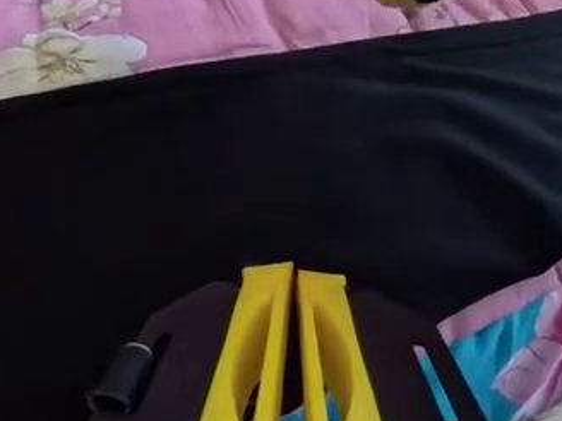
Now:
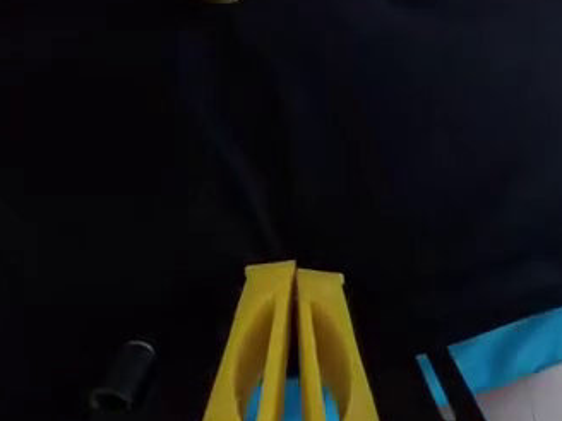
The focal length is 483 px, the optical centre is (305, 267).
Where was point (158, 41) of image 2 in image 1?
out of view
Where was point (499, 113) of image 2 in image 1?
[294, 246]
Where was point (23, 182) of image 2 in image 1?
out of view
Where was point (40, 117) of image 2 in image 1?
out of view
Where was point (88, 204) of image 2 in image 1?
out of view
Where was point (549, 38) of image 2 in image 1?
[360, 147]
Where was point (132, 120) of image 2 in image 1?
out of view
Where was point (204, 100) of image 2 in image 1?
[14, 286]
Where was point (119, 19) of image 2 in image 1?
out of view
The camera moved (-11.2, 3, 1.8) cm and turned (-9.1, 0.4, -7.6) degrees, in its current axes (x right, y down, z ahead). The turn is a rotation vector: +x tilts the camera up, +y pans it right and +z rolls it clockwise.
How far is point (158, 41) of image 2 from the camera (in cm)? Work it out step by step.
In image 1: out of view, so can't triangulate
Estimated depth ≈ 21.6 cm
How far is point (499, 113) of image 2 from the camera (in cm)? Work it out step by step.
In image 1: (294, 246)
Lens distortion: too large to triangulate
Estimated depth ≈ 25.0 cm
